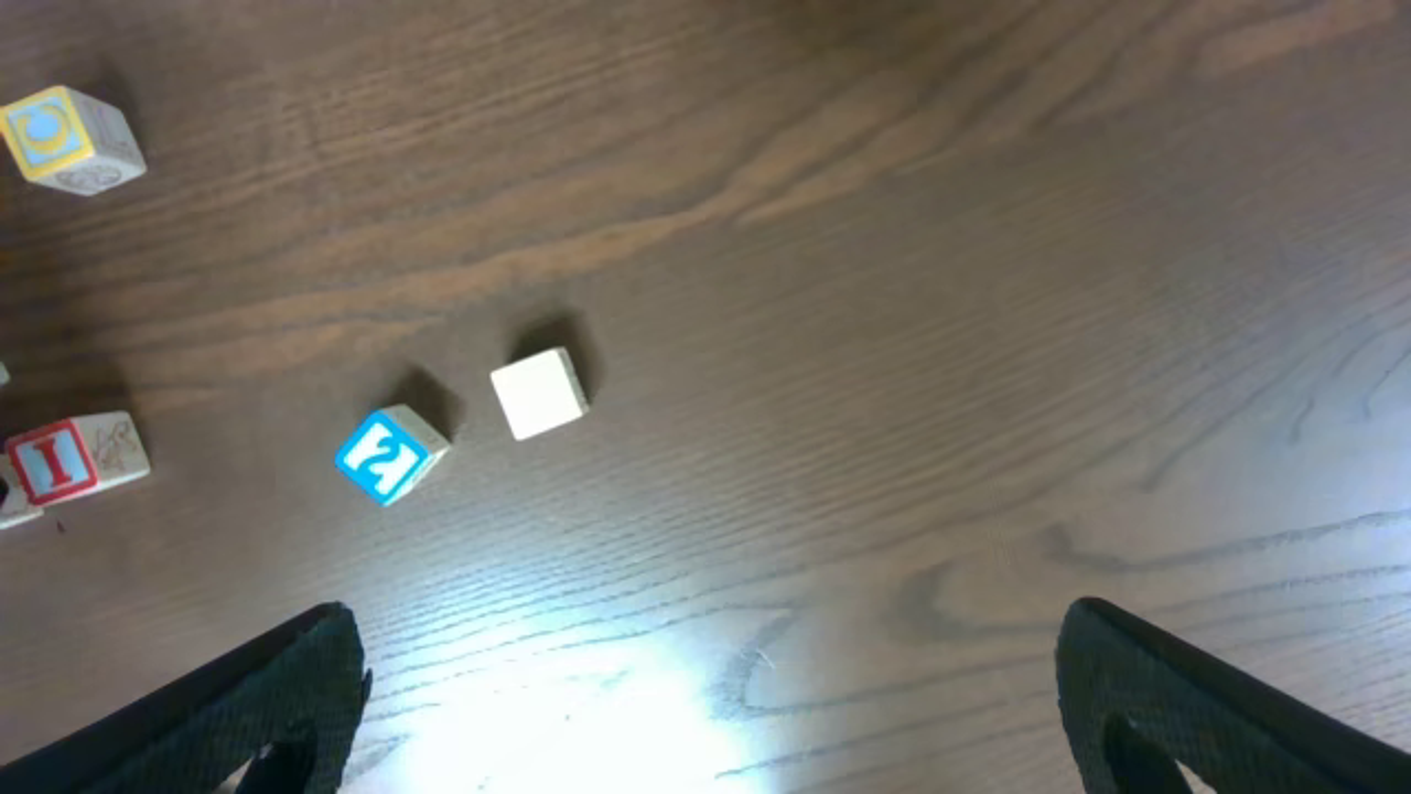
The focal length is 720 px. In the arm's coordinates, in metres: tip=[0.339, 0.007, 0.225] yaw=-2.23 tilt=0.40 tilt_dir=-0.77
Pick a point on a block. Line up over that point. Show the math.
Block: at (71, 142)
Where the gripper would land: (677, 454)
Error right in the picture ≈ -0.240 m
Error up in the picture ≈ 0.129 m
Picture right, in the arm's axes = (cos(yaw), sin(yaw)) = (cos(-2.23), sin(-2.23)) = (-0.612, -0.790)
Picture up, in the arm's axes = (-sin(yaw), cos(yaw)) = (0.790, -0.612)
Move = error right × picture right + error up × picture up = -0.240 × (-0.612, -0.790) + 0.129 × (0.790, -0.612) = (0.249, 0.111) m
Target = tip + move = (0.339, 0.007) + (0.249, 0.111) = (0.588, 0.118) m
Distance to move = √(0.249² + 0.111²) = 0.273 m
Lined up before moving (within 0.02 m)? 0.273 ≥ 0.02, so no
